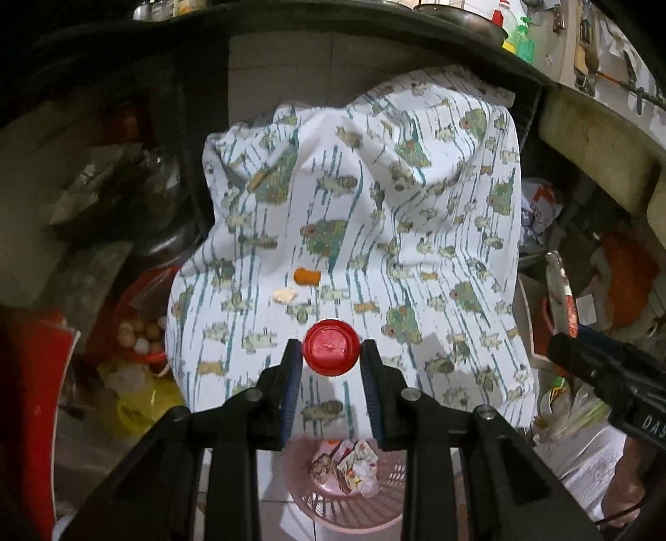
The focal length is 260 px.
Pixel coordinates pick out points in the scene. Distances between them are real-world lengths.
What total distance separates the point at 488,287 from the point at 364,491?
0.529m

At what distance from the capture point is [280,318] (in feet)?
1.228

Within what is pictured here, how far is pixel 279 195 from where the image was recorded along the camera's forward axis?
28.9 cm

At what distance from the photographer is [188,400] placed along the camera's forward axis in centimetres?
27.2

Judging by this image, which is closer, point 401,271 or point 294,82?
point 401,271

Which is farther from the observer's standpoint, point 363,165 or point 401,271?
point 401,271

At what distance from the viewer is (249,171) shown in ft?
1.352

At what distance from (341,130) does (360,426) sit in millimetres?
362

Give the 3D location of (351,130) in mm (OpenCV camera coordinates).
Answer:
(26, -184, 274)

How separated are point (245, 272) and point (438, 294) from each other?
1.102 ft

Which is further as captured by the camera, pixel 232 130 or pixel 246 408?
pixel 232 130

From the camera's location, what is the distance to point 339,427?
274 millimetres

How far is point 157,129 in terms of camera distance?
1.314ft

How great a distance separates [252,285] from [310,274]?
0.096m

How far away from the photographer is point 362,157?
300 mm

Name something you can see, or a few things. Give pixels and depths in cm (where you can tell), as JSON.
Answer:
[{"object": "pale crumb", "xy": [285, 295], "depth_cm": 39.9}, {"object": "orange scrap", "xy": [306, 275], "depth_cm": 41.4}, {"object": "dark shelf", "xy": [291, 21]}, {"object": "fish-patterned cloth", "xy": [416, 249], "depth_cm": 46.4}, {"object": "red bottle cap", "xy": [331, 347], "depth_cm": 12.1}, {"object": "pink trash basket", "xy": [300, 495], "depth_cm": 40.4}]

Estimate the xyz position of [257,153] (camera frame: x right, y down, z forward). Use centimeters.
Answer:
(-13.2, -22.8, 40.7)

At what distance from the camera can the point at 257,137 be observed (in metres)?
0.402
